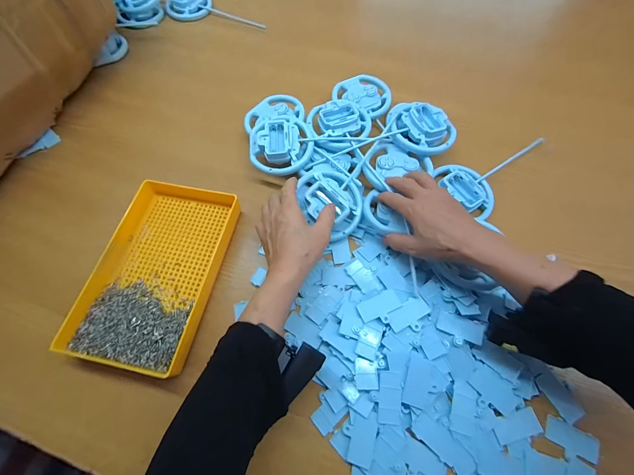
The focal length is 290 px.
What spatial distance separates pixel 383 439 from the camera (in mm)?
308

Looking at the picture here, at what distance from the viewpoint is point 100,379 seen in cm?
37.9

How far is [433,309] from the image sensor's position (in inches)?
14.04

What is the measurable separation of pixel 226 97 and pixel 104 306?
41.3 centimetres

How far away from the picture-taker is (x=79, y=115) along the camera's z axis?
0.550 metres

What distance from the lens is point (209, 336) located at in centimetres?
37.4

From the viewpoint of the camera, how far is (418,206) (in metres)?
0.339

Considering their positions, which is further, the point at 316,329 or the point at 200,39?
the point at 200,39

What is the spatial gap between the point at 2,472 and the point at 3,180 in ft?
2.521

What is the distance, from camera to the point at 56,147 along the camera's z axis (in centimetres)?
51.1

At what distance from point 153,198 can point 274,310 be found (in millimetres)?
293

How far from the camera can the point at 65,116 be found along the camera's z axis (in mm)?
547

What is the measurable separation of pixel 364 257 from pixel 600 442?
329 millimetres

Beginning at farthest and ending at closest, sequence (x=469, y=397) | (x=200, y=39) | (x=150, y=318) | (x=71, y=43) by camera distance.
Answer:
(x=200, y=39), (x=71, y=43), (x=150, y=318), (x=469, y=397)

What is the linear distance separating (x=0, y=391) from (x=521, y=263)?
602 mm

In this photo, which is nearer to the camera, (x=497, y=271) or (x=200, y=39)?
(x=497, y=271)

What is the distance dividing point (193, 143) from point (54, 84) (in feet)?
0.820

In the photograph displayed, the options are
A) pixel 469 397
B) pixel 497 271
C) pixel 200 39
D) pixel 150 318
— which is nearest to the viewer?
pixel 497 271

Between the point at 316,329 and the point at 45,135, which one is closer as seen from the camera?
the point at 316,329

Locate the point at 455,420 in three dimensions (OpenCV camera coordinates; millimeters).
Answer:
(154, 204, 318)

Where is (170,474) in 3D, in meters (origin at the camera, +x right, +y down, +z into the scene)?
(-0.111, 0.180, 0.216)

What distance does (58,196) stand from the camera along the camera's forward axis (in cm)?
46.8

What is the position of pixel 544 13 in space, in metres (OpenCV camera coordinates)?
(0.609, -0.600, 0.761)
